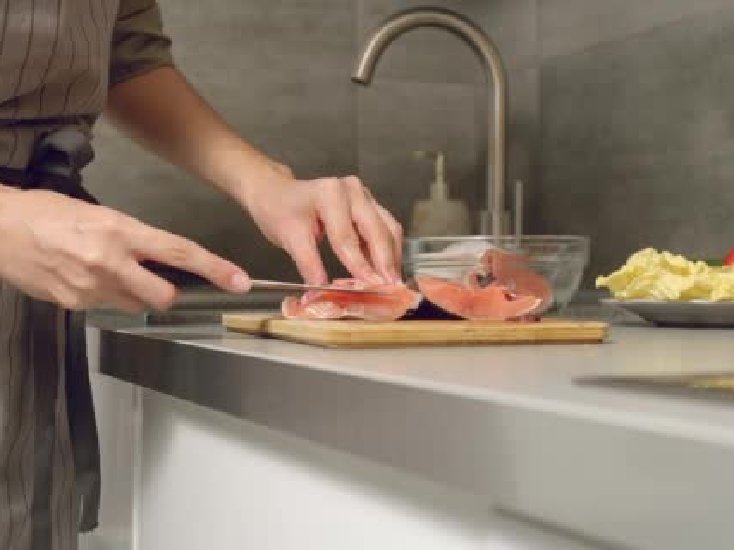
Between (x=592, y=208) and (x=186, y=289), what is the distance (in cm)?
63

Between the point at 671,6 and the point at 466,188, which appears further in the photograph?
the point at 466,188

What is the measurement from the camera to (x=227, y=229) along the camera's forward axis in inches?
68.3

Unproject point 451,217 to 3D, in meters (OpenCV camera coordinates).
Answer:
(0.13, -0.09, 1.71)

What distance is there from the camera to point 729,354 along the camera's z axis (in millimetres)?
630

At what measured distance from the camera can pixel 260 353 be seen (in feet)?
2.10

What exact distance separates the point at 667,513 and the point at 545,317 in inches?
22.3

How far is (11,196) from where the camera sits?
26.1 inches

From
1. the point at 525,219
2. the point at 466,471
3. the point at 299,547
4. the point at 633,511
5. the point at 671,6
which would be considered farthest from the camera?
the point at 525,219

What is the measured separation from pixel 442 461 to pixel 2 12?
0.50 meters

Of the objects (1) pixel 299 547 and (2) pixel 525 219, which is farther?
(2) pixel 525 219

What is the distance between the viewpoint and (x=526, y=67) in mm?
1847

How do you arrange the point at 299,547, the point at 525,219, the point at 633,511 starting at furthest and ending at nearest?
the point at 525,219 → the point at 299,547 → the point at 633,511

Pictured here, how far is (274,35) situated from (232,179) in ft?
2.69

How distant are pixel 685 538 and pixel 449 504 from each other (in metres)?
0.16

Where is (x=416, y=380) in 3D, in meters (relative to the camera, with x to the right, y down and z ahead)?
(0.02, 0.04, 0.47)

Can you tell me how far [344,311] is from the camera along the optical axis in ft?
2.52

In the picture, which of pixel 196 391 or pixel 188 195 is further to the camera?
pixel 188 195

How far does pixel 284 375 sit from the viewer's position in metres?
0.56

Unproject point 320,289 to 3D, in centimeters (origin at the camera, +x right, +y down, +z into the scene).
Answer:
(-3, 1, 76)

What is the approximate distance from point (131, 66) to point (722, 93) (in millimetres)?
759

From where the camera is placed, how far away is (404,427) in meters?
0.45

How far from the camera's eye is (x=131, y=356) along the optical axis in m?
0.85
